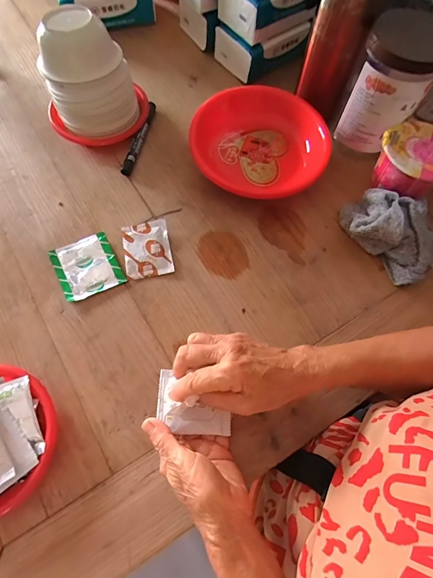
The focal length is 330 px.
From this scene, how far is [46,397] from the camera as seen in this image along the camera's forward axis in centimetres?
35.5

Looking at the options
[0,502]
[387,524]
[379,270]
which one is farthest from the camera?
[379,270]

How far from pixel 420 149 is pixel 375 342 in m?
0.279

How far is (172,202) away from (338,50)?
0.951ft

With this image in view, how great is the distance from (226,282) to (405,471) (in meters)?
0.264

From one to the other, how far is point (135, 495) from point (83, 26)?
1.740 ft

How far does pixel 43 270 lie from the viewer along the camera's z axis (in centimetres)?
42.1

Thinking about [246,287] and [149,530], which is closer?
[149,530]

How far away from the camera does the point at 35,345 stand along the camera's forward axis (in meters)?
0.387

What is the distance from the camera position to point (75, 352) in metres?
0.387

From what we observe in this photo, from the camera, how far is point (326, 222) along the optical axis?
0.468 meters

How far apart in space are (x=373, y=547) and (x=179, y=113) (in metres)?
0.568

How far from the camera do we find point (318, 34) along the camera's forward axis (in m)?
0.430

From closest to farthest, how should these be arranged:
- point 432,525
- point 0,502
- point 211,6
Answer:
point 432,525 < point 0,502 < point 211,6

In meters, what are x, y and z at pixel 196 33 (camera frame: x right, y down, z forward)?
(-0.034, -0.440, 0.574)

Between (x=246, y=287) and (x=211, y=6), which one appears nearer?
(x=246, y=287)

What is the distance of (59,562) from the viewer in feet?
1.035

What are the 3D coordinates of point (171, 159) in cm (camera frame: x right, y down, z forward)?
(-6.6, -19.1, 49.4)

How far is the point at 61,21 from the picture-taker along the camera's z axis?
0.401 m

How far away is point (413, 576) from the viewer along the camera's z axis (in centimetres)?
19.3

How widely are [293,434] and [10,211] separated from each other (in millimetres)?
455

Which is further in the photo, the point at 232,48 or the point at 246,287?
the point at 232,48

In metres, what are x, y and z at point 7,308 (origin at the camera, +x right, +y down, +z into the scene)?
(-0.252, 0.023, 0.402)
